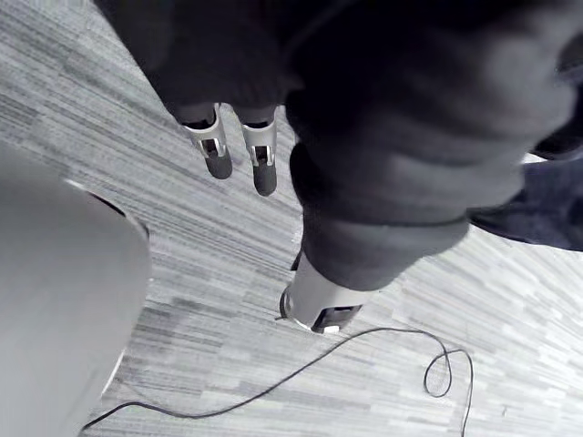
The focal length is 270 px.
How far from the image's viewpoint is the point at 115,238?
12.2 cm

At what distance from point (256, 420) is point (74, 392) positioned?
2.175 feet

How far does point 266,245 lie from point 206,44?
57.2cm

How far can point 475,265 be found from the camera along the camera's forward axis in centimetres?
88.7

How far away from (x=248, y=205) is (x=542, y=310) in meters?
1.255

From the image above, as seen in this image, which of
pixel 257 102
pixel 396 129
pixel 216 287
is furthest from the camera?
pixel 216 287

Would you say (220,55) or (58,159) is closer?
(220,55)

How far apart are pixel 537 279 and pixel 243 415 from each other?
116.4 cm

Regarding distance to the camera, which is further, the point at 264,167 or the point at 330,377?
the point at 330,377

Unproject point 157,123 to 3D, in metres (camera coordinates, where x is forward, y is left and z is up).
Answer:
(0.512, 0.263, 0.195)

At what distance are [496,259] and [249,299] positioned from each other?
0.847 metres

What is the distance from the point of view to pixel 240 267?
602 mm

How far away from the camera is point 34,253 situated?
0.288ft

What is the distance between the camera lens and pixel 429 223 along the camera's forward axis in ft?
0.219

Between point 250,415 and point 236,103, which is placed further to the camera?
point 250,415

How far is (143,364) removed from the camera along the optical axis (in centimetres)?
53.3

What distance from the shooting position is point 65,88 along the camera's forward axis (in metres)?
0.450

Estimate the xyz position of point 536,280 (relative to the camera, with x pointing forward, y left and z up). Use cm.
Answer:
(105.9, -92.5, -20.5)

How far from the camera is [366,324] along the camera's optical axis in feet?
2.410

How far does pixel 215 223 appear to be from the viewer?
0.573m

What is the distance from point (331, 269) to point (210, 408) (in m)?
0.663

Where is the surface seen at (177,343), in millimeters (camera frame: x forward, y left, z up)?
(557, 245, -234)

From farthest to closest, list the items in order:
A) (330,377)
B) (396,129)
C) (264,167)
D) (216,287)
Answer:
(330,377)
(216,287)
(264,167)
(396,129)
